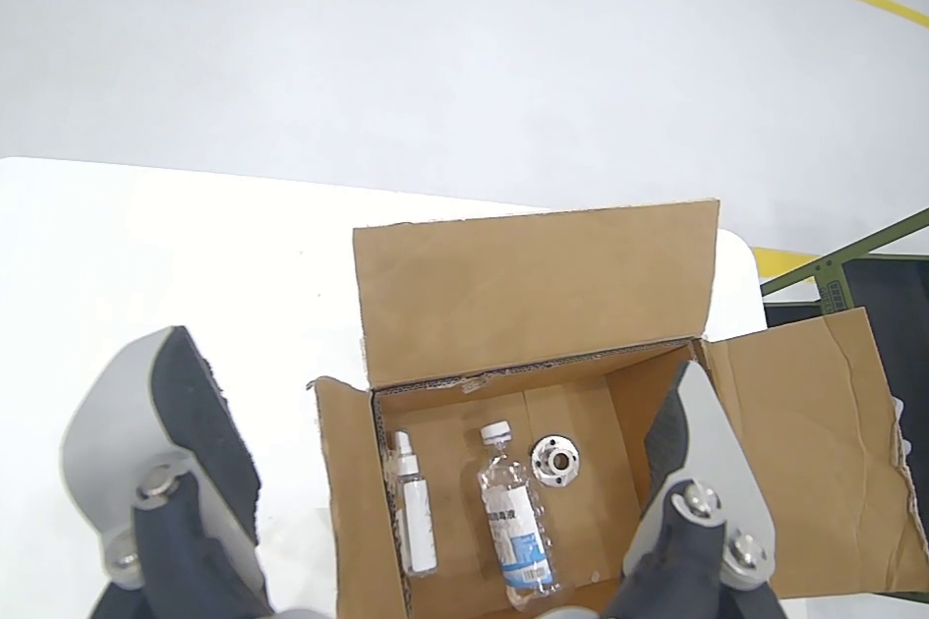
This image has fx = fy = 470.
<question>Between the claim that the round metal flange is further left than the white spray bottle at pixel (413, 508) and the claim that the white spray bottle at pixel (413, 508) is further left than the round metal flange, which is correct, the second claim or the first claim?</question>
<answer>the second claim</answer>
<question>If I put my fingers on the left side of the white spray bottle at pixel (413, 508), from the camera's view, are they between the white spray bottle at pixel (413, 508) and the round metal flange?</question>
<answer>no</answer>
